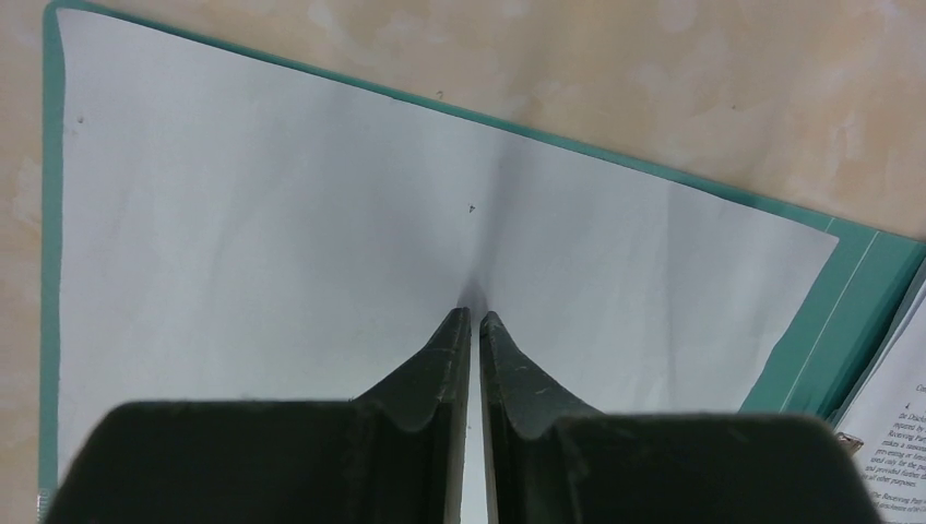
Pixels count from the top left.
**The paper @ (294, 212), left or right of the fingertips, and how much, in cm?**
Left: 5.0 centimetres

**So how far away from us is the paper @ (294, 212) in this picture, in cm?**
About 13.3 centimetres

